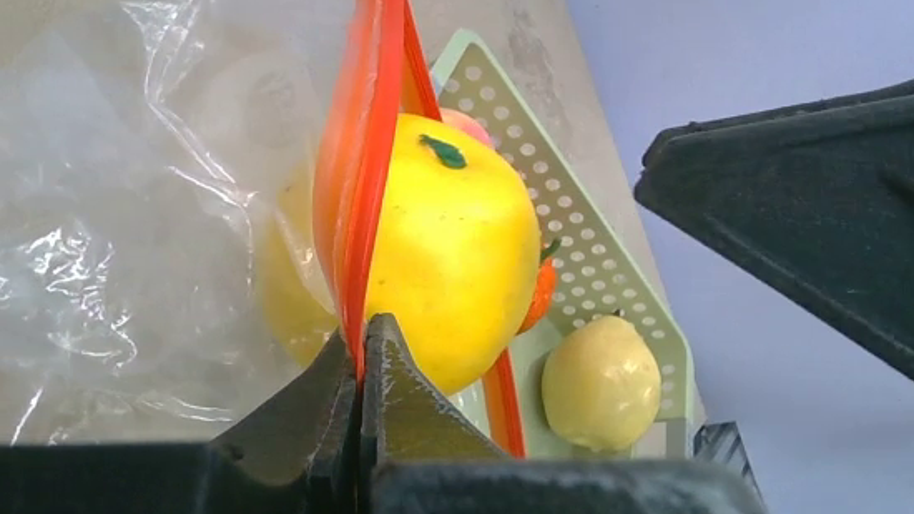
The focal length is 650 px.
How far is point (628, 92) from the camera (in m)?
0.75
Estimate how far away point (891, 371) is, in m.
0.63
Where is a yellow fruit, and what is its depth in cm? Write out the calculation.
Position in the image: (600, 378)
Endpoints: (542, 383), (660, 383)
Span in pixels = 660 - 542 = 118 px
Actual span ~ 7.4 cm
Distance = focal length * actual span / span in pixels = 650 * 7.4 / 118 = 40.8 cm
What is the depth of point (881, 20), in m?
0.60
